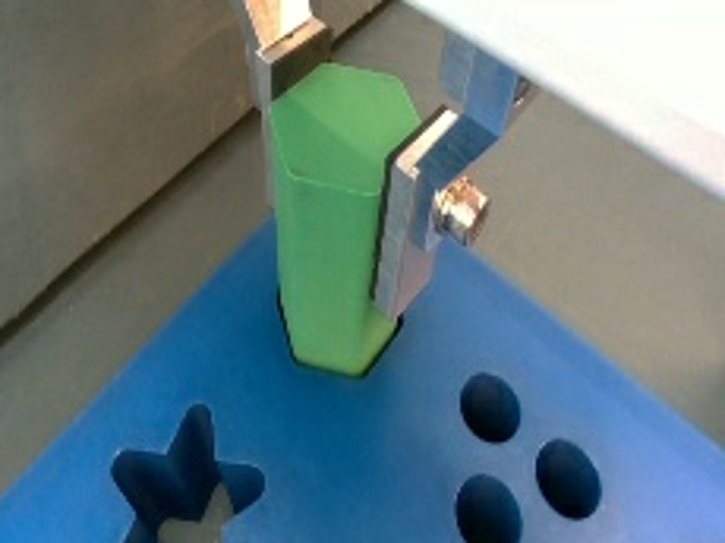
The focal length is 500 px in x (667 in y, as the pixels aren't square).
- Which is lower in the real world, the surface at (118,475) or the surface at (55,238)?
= surface at (55,238)
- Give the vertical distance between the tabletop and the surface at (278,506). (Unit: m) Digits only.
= 0.050
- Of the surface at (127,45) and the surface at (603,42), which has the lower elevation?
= surface at (127,45)
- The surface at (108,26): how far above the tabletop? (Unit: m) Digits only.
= 0.056
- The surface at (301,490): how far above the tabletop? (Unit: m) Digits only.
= 0.050
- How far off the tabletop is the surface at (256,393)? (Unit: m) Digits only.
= 0.049
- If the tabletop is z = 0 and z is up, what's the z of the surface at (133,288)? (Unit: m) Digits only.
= 0.000
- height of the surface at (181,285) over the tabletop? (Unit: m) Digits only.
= 0.000
